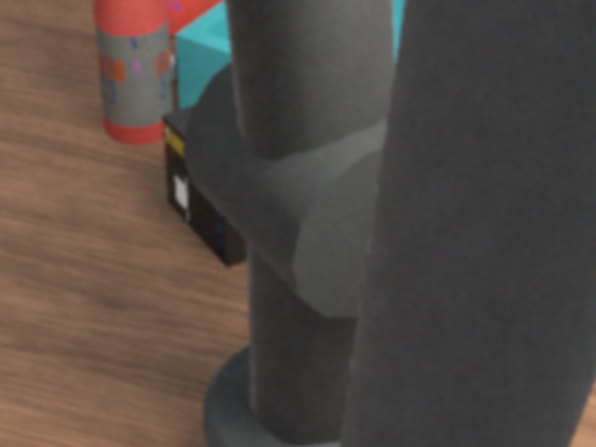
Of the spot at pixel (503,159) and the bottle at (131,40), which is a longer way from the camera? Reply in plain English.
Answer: Of the spot at pixel (503,159) and the bottle at (131,40), the one with the larger depth is the bottle at (131,40).
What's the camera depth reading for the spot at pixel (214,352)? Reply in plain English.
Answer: The range from the camera to the spot at pixel (214,352) is 33.9 inches.
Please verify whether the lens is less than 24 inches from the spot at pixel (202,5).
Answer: no
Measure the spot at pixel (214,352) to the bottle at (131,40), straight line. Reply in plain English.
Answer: Between the spot at pixel (214,352) and the bottle at (131,40), the distance is 9.2 inches.
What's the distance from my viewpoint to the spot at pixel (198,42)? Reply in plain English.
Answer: The distance from the camera to the spot at pixel (198,42) is 39.0 inches.
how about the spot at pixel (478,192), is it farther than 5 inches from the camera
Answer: yes
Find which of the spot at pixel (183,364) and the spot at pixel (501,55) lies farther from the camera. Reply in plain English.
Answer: Between the spot at pixel (183,364) and the spot at pixel (501,55), the one lying at greater depth is the spot at pixel (183,364).
